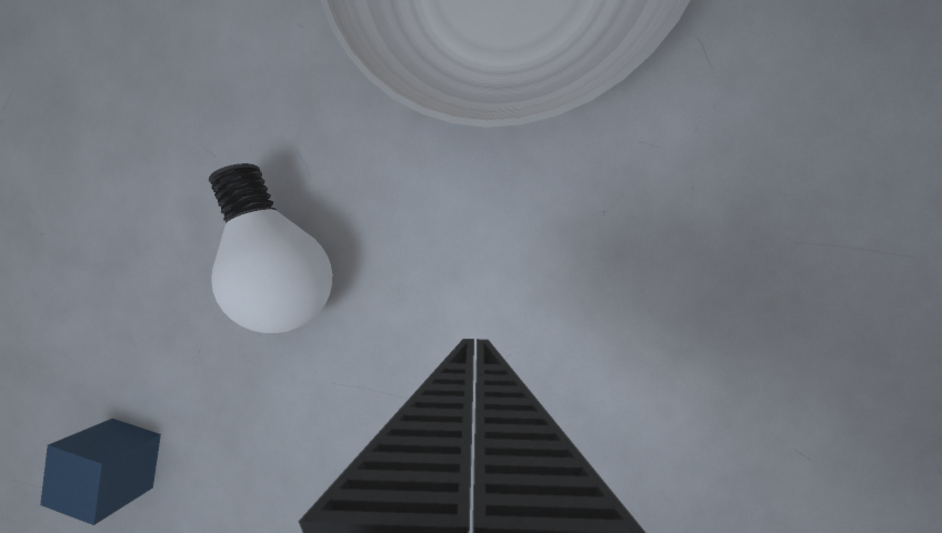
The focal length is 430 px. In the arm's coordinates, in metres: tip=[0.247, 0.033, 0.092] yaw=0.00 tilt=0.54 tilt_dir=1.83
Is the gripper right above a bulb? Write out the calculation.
Bulb: pixel (264, 258)
Where the gripper would land: (506, 306)
Gap right in the image ≈ -0.109 m
Gap up in the image ≈ 0.026 m
Image right, in the arm's axes = (cos(yaw), sin(yaw)) = (cos(0.00), sin(0.00)) = (1.000, 0.000)
Image up, in the arm's axes = (-sin(yaw), cos(yaw)) = (0.000, 1.000)
Move = gap right × image right + gap up × image up = -0.109 × (1.000, 0.000) + 0.026 × (0.000, 1.000) = (-0.109, 0.026) m
New position = tip + move = (0.247, 0.033) + (-0.109, 0.026) = (0.138, 0.059) m
Distance to move = √((-0.109)² + 0.026²) = 0.112 m
Lined up (within 0.02 m)? 0.112 ≥ 0.02, so no
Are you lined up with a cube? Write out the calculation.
Cube: pixel (99, 470)
Where the gripper would land: (506, 306)
Gap right in the image ≈ -0.224 m
Gap up in the image ≈ -0.098 m
Image right, in the arm's axes = (cos(yaw), sin(yaw)) = (cos(0.00), sin(0.00)) = (1.000, 0.000)
Image up, in the arm's axes = (-sin(yaw), cos(yaw)) = (0.000, 1.000)
Move = gap right × image right + gap up × image up = -0.224 × (1.000, 0.000) + (-0.098) × (0.000, 1.000) = (-0.224, -0.098) m
New position = tip + move = (0.247, 0.033) + (-0.224, -0.098) = (0.023, -0.065) m
Distance to move = √((-0.224)² + (-0.098)²) = 0.244 m
Lined up (within 0.02 m)? 0.244 ≥ 0.02, so no
